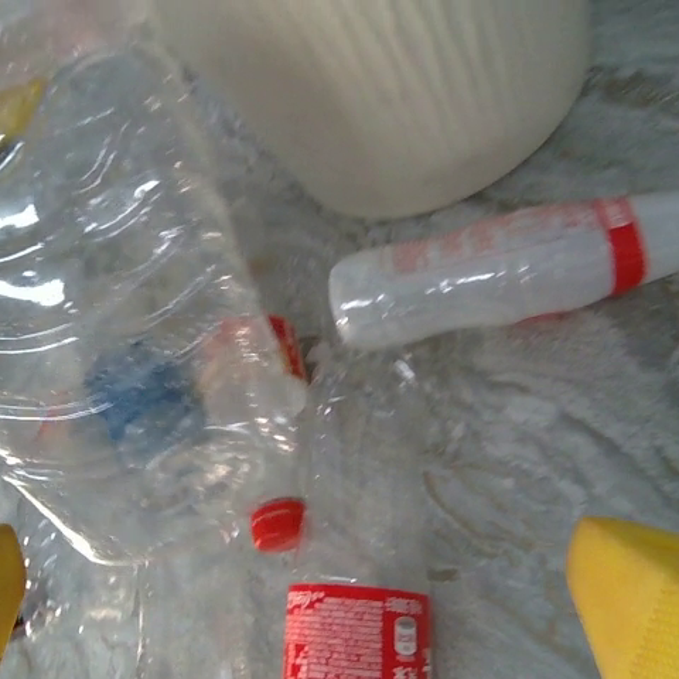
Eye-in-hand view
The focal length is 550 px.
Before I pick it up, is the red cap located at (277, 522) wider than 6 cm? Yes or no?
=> no
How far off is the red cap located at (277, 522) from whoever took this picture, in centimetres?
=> 27.2 cm
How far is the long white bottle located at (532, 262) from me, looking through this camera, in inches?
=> 9.9 in
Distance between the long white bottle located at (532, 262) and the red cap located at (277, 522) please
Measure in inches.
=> 6.8 in
